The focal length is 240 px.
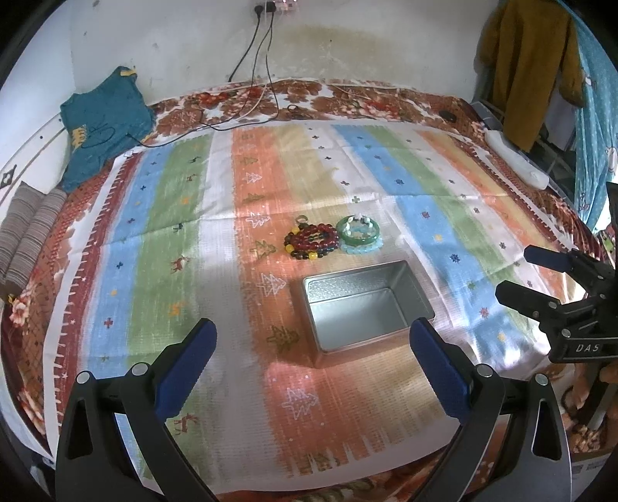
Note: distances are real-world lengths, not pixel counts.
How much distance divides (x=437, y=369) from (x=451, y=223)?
461mm

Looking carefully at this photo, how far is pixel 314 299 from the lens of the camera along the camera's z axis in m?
0.306

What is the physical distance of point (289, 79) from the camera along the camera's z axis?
811mm

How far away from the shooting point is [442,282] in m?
0.348

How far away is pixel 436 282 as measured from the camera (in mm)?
346

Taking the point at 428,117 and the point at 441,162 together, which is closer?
the point at 441,162

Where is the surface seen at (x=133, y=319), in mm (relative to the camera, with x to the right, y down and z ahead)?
(-262, 94, 264)

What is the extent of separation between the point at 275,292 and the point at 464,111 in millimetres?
1252

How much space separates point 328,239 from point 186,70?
987mm

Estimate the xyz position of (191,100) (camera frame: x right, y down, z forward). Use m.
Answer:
(-0.497, -0.628, 0.723)

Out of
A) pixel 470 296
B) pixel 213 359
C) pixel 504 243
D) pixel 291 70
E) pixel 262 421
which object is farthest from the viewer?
pixel 291 70

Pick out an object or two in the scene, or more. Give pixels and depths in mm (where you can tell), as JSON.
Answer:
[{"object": "striped cloth", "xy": [162, 247], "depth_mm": 348}, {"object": "teal garment", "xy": [102, 120]}]

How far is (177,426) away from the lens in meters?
0.184

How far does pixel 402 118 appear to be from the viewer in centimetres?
80.9

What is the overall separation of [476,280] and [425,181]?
29.3 cm

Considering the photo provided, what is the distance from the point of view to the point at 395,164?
1.867ft

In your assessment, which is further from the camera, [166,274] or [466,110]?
[466,110]

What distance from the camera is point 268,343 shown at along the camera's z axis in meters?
0.270
